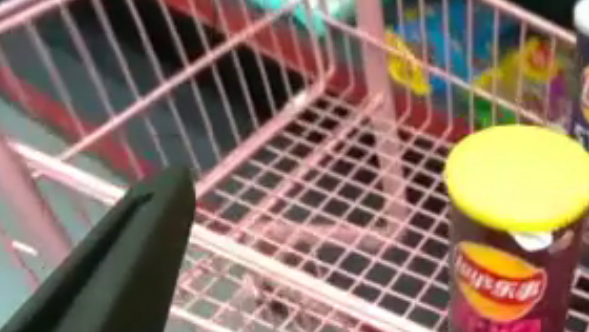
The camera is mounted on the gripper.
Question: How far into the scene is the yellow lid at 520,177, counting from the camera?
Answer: 303 millimetres

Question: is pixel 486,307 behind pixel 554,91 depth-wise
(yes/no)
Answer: no

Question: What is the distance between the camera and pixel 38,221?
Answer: 449 millimetres

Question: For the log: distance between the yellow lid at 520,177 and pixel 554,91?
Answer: 586 millimetres

